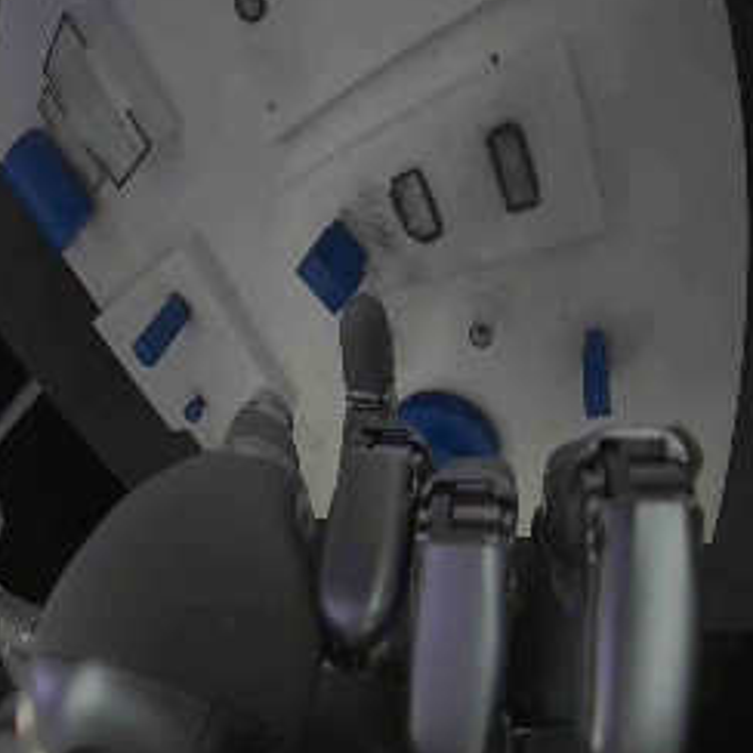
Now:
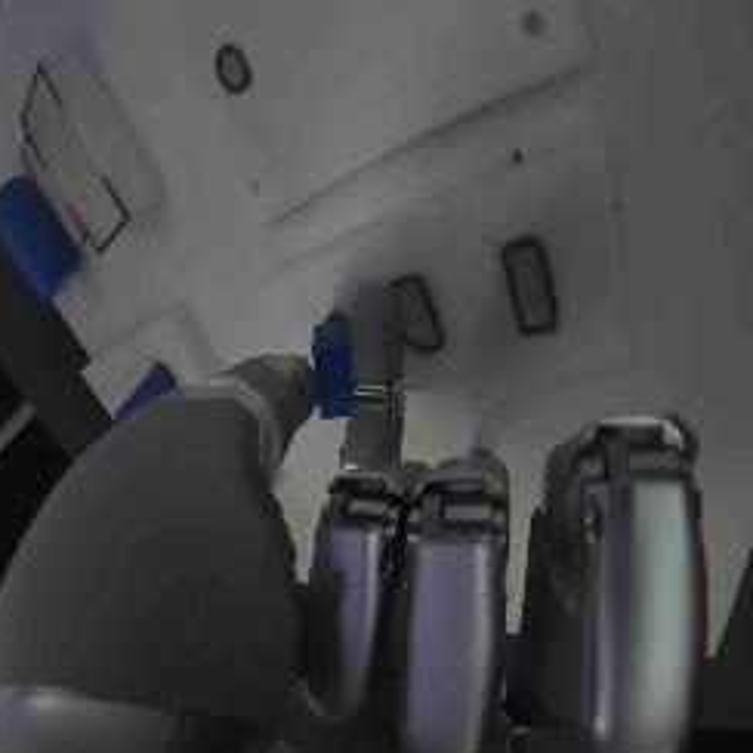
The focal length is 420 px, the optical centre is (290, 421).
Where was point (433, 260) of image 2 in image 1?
[429, 153]
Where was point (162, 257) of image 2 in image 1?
[177, 189]
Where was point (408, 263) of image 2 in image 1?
[407, 160]
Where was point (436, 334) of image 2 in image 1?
[434, 222]
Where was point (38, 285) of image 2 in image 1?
[54, 232]
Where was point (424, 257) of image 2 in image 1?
[421, 152]
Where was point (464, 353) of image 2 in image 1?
[460, 236]
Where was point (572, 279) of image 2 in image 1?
[548, 156]
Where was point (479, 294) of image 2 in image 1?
[470, 179]
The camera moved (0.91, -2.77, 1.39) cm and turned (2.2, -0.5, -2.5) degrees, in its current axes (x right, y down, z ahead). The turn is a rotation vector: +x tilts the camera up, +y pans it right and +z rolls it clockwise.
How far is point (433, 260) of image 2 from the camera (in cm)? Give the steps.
In image 1: (429, 153)
Lens distortion: too large to triangulate
Estimated depth ~ 11.4 cm
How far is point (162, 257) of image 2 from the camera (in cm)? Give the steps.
In image 1: (177, 189)
Lens distortion: too large to triangulate
Estimated depth ~ 19.3 cm
